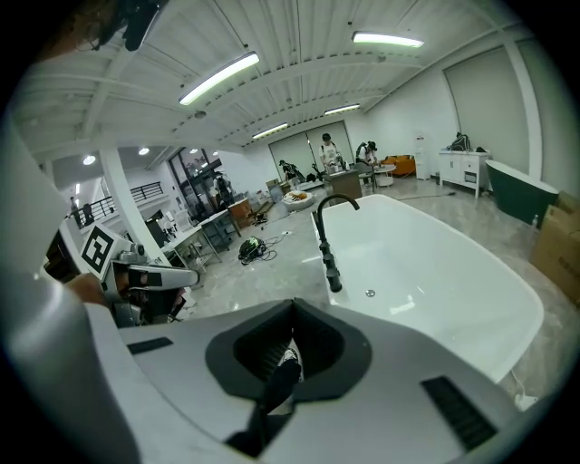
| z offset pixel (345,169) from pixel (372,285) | 1.4 m. |
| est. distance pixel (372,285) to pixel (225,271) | 2.1 m. |
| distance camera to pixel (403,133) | 2.8 m. |
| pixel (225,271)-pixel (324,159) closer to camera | Pixel (225,271). |
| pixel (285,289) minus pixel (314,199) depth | -2.5 m. |
